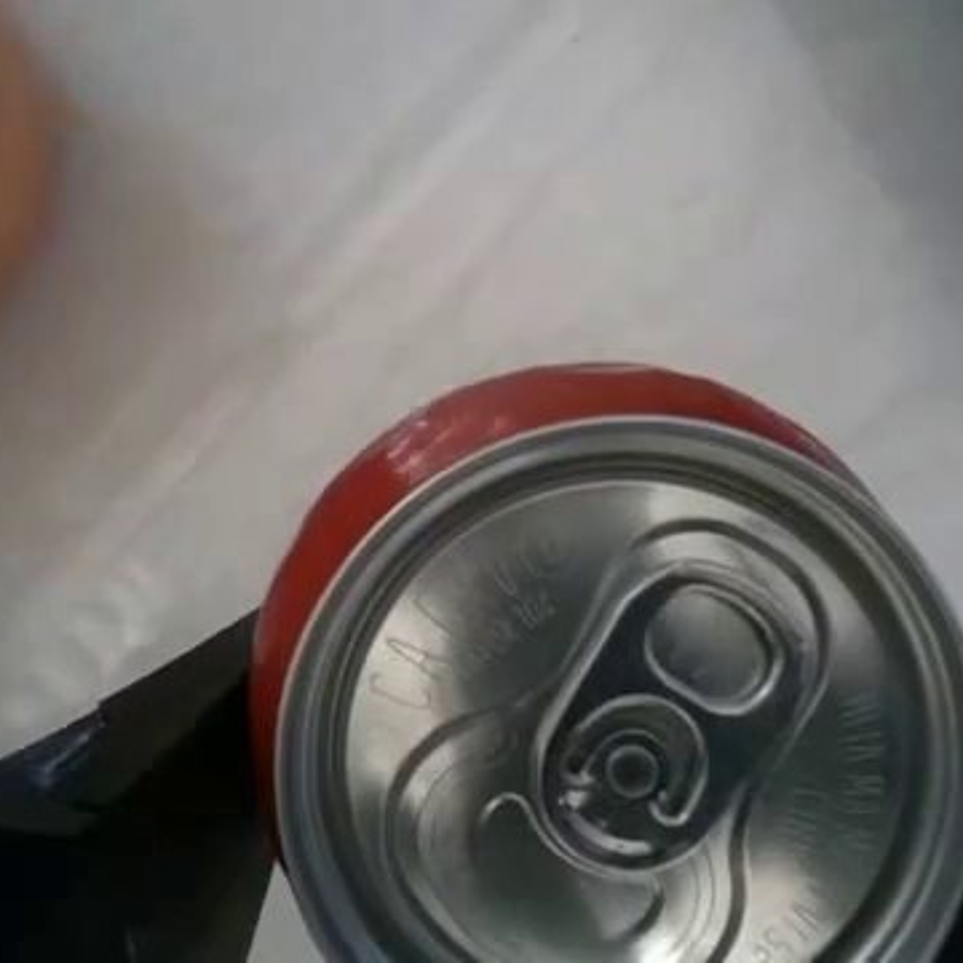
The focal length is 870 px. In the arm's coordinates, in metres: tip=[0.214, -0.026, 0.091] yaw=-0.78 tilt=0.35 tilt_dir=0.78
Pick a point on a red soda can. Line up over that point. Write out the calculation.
Red soda can: pixel (627, 680)
Where the gripper would land: (539, 641)
Gap right in the image ≈ 0.004 m
Gap up in the image ≈ 0.004 m
Image right, in the arm's axes = (cos(yaw), sin(yaw)) = (cos(-0.78), sin(-0.78)) = (0.711, -0.703)
Image up, in the arm's axes = (-sin(yaw), cos(yaw)) = (0.703, 0.711)
Move = gap right × image right + gap up × image up = 0.004 × (0.711, -0.703) + 0.004 × (0.703, 0.711) = (0.006, 0.000) m
Target = tip + move = (0.214, -0.026) + (0.006, 0.000) = (0.220, -0.026) m
Distance to move = √(0.006² + 0.000²) = 0.006 m
Lined up before the move (within 0.02 m)? 0.006 < 0.02, so yes
